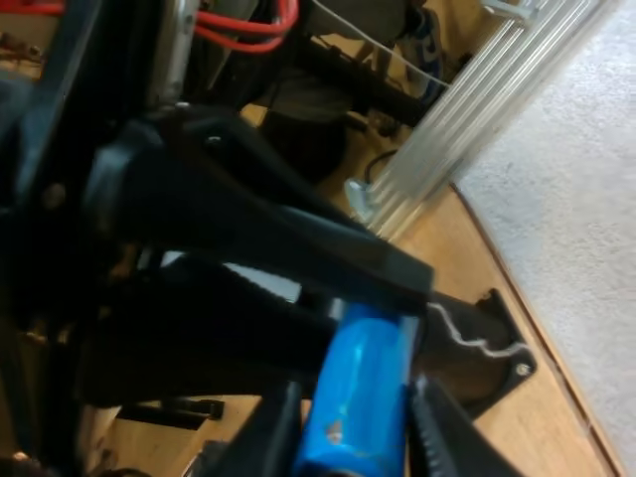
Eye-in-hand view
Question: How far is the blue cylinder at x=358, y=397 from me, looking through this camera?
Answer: around 9.5 centimetres

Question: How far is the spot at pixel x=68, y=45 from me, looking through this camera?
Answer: around 13.0 centimetres

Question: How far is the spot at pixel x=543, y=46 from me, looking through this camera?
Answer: around 48.5 centimetres

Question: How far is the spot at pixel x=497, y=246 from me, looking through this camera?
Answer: around 47.4 centimetres

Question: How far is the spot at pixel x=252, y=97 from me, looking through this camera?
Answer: around 103.3 centimetres

